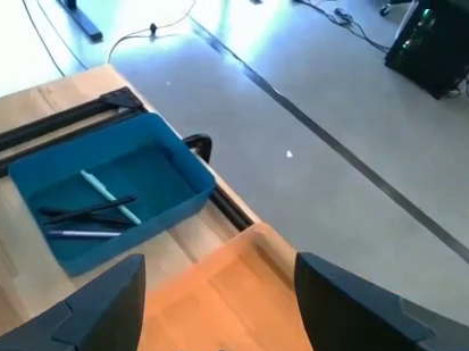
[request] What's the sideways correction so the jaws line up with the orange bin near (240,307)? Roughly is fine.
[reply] Right by 6cm.
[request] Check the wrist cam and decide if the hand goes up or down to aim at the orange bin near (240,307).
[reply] Down.
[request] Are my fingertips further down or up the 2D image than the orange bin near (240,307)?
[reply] Up.
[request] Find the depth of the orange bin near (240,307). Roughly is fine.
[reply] 52cm.
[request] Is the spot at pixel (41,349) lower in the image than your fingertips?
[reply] Yes.
